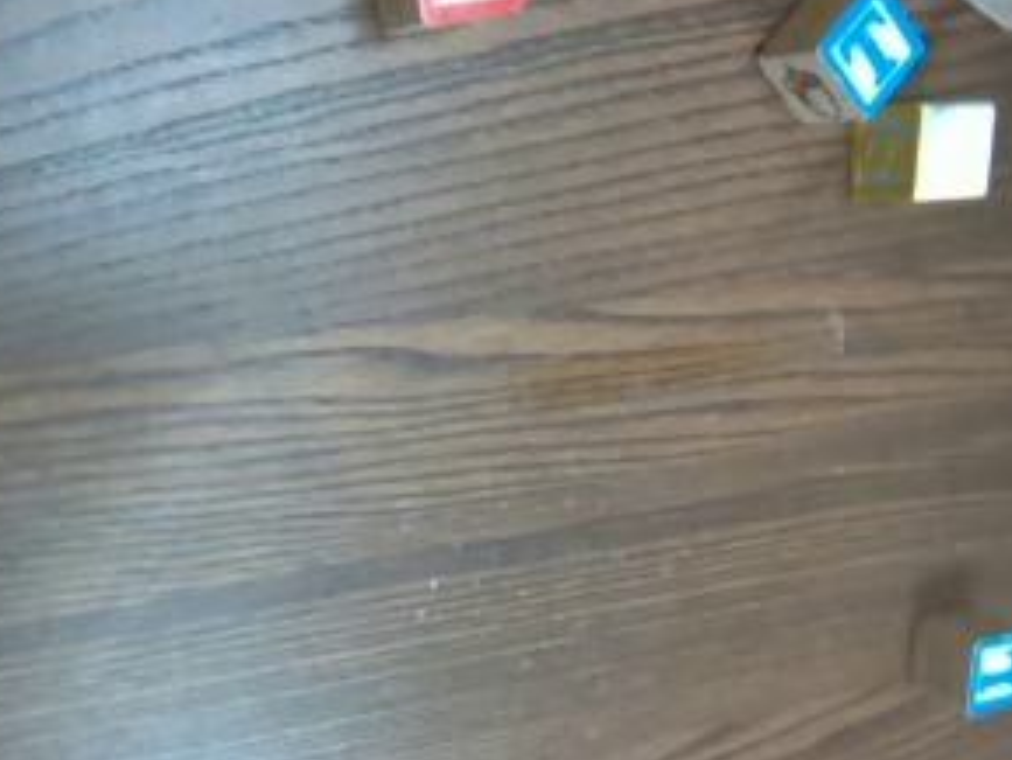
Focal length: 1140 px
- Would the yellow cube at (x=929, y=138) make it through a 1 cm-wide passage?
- no
